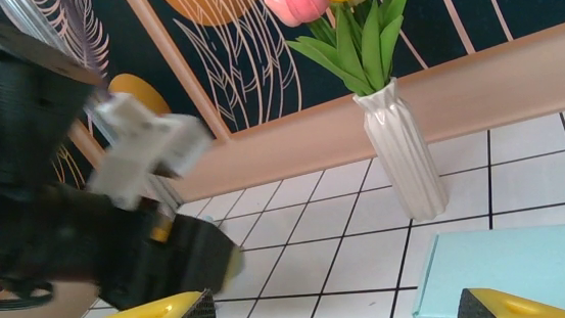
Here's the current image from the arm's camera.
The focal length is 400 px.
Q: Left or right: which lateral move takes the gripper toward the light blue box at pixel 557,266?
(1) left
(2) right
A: (2)
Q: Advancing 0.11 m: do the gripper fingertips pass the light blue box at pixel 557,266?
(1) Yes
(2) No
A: (2)
